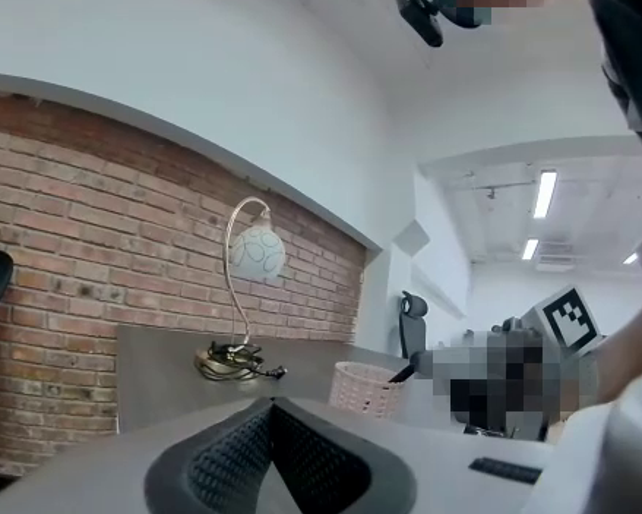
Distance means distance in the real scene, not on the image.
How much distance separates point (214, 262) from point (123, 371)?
1.892ft

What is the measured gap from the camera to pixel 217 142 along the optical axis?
0.692 metres

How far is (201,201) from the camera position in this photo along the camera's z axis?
2.503ft

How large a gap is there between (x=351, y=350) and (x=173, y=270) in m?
0.894

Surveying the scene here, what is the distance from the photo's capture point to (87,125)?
1.431 ft

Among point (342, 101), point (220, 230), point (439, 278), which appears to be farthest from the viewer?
point (439, 278)

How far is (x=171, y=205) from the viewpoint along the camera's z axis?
0.673 metres

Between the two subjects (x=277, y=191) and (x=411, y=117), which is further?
(x=411, y=117)

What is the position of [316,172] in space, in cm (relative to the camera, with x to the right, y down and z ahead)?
(-1.2, -42.2, 108.7)

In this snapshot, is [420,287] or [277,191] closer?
[277,191]

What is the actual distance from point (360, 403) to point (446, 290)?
363.8cm

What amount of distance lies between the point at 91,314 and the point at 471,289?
7.298 m

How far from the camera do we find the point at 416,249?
1.789 m

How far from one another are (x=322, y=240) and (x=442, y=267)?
2467 mm

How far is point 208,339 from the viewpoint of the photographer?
2.114 ft

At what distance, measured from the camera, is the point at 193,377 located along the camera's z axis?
1.065 feet

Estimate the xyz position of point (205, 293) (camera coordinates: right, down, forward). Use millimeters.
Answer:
(-433, 134, 746)

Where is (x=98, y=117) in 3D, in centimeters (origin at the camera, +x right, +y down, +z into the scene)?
(-72.2, -52.6, 46.5)

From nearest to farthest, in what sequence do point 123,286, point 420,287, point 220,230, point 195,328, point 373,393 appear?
point 373,393 < point 123,286 < point 195,328 < point 220,230 < point 420,287

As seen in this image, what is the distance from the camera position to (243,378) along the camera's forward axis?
38.1 centimetres

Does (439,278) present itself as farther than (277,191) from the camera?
Yes

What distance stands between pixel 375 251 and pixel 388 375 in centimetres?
141.7

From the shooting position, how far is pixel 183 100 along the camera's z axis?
1.967ft
